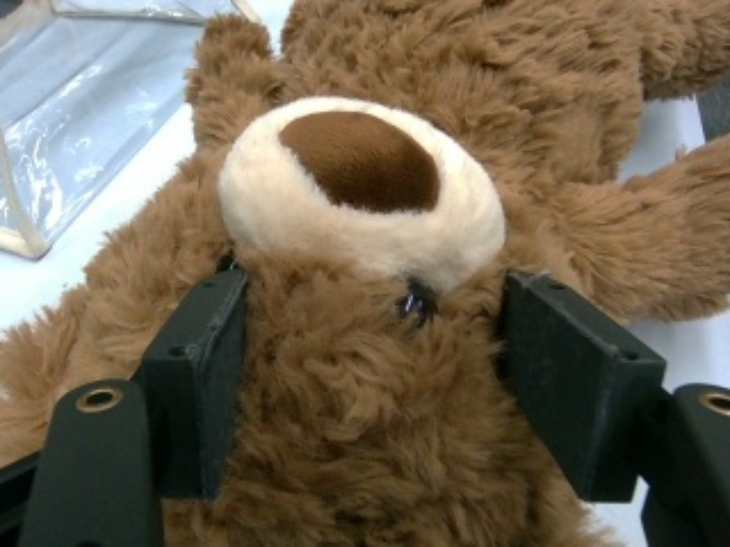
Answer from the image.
Which sits closer to the camera, the cream muzzle seen at x=288, y=213 or the spot at pixel x=119, y=381, in this frame?
spot at pixel x=119, y=381
From where this photo was taken, how far away is the spot at pixel x=443, y=384 in millimetres? No need to be exact. Leave out the unit.
95
Please identify which of the spot at pixel x=475, y=53 and the spot at pixel x=685, y=133 is nearest the camera.
spot at pixel x=475, y=53
If I'm looking through this camera, how far away is the spot at pixel x=279, y=199 in millimetres? No need to be exact. Leave out the unit.
109
